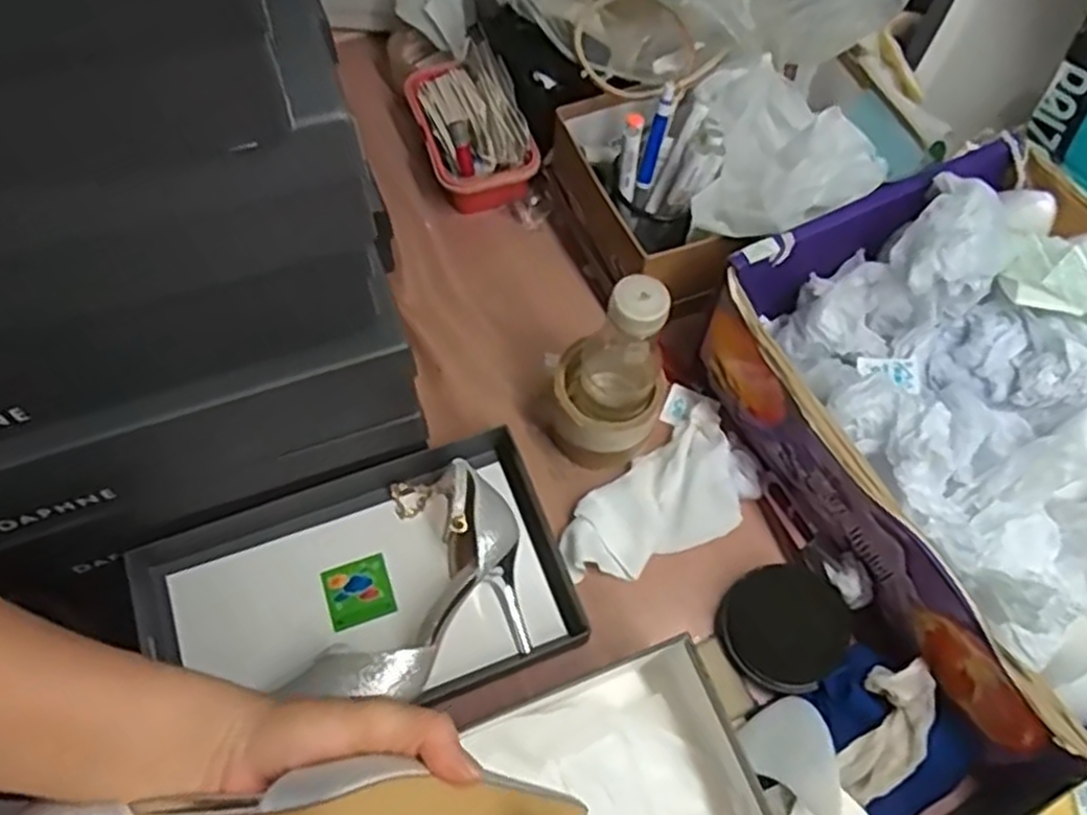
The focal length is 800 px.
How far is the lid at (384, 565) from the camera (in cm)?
59.9
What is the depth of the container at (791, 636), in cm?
60.2
